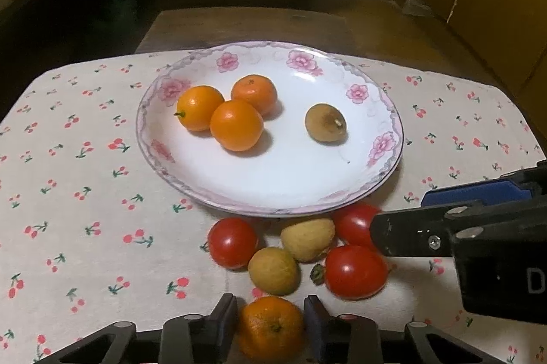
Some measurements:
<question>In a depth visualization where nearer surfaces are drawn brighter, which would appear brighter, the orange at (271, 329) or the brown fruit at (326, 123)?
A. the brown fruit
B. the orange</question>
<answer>B</answer>
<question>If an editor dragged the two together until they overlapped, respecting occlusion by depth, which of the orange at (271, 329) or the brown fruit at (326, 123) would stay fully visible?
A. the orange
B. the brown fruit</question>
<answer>A</answer>
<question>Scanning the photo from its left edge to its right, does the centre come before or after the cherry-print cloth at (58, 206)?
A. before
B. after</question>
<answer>B</answer>
